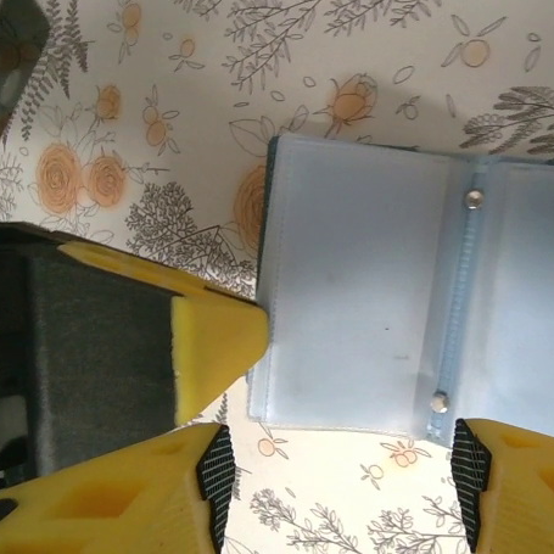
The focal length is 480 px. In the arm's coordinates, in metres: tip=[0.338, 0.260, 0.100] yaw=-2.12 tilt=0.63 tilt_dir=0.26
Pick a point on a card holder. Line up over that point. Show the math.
Card holder: pixel (437, 289)
Spot straight below the gripper: (445, 362)
Error right in the image: about -0.001 m
Error up in the image: about 0.025 m
Image right, in the arm's axes = (cos(yaw), sin(yaw)) = (cos(-2.12), sin(-2.12)) = (-0.522, -0.853)
Image up, in the arm's axes = (-sin(yaw), cos(yaw)) = (0.853, -0.522)
Move = error right * image right + error up * image up = -0.001 * (-0.522, -0.853) + 0.025 * (0.853, -0.522) = (0.022, -0.012) m
Target = tip + move = (0.338, 0.260) + (0.022, -0.012) = (0.360, 0.248) m
Length of the move = sqrt(0.022^2 + (-0.012)^2) = 0.025 m
Already lined up (within 0.02 m)? 0.025 >= 0.02, so no
